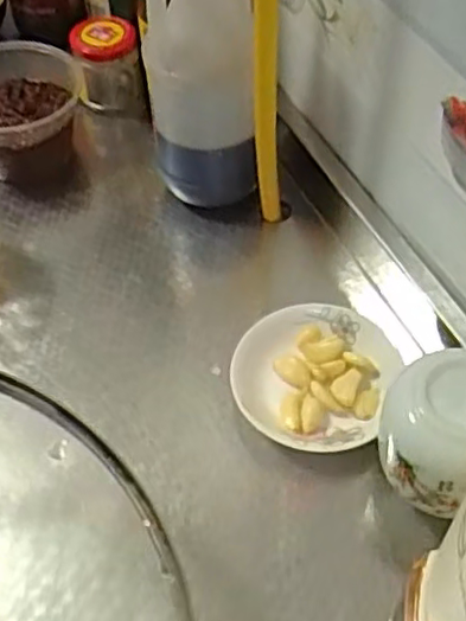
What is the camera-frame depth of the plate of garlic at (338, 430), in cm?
50.4
